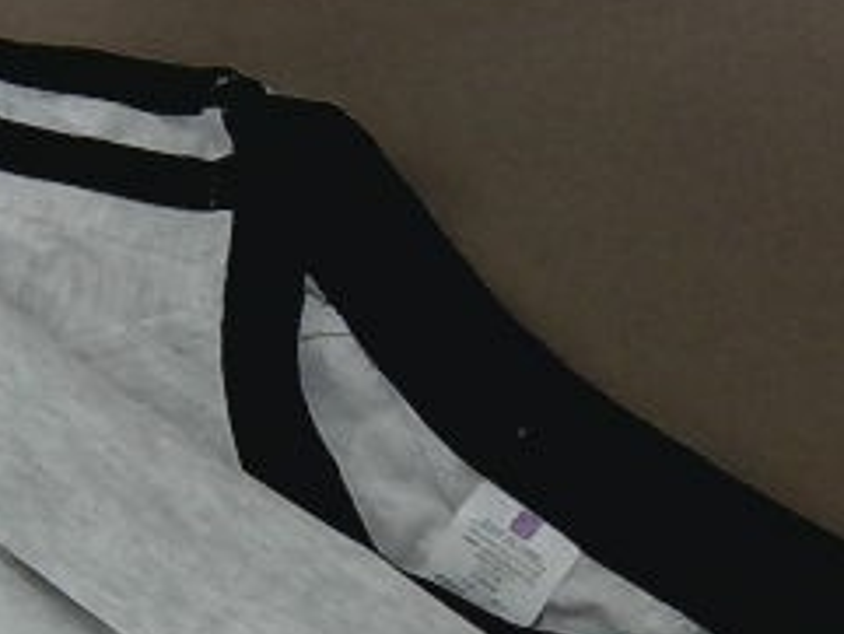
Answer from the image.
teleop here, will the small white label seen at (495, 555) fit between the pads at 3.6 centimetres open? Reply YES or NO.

YES.

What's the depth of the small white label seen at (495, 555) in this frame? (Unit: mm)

334

